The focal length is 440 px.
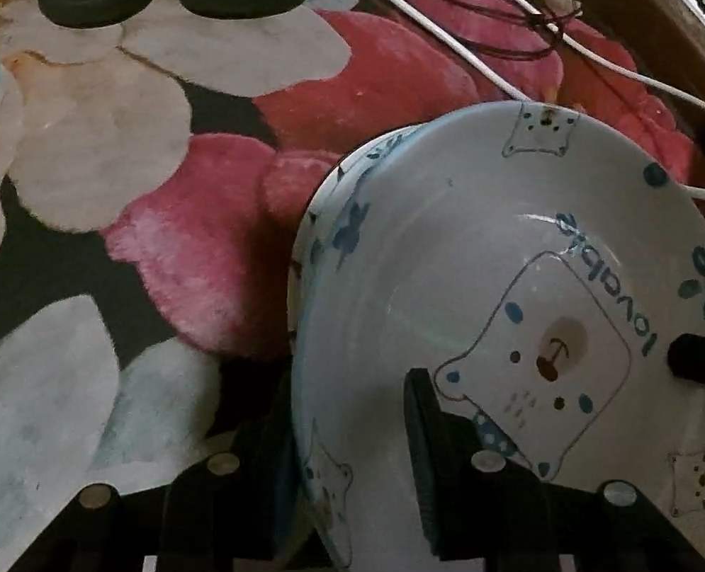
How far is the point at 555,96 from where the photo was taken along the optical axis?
0.965 feet

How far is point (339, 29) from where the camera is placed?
0.26 m

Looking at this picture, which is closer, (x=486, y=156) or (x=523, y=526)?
(x=523, y=526)

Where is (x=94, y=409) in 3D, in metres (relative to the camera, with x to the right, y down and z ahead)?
(-0.111, 0.054, 0.159)

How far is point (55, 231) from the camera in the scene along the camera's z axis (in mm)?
174

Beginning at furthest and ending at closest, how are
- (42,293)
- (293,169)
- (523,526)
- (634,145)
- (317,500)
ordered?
(293,169), (42,293), (634,145), (317,500), (523,526)

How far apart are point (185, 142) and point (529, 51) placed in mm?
283

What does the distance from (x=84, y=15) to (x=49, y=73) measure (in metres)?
0.05

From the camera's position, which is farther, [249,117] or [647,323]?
[249,117]

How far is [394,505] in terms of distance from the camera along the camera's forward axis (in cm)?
11.5

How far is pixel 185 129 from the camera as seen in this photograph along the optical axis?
0.679ft

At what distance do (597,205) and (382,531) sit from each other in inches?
5.60

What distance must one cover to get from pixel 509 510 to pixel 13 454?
7.78 inches

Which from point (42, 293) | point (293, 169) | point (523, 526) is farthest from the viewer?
point (293, 169)

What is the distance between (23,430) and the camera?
14.6 cm

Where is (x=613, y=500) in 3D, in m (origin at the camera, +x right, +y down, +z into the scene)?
(0.049, 0.042, 0.065)

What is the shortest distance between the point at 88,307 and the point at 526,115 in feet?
0.64

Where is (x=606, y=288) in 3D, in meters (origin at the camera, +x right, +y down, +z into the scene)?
(0.101, 0.002, 0.153)

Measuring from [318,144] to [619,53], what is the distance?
1.231 feet

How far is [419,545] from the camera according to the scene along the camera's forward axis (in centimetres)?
11.2

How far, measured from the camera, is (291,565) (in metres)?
0.16

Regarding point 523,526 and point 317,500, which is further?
point 317,500

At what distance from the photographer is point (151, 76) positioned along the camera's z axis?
21.1 centimetres
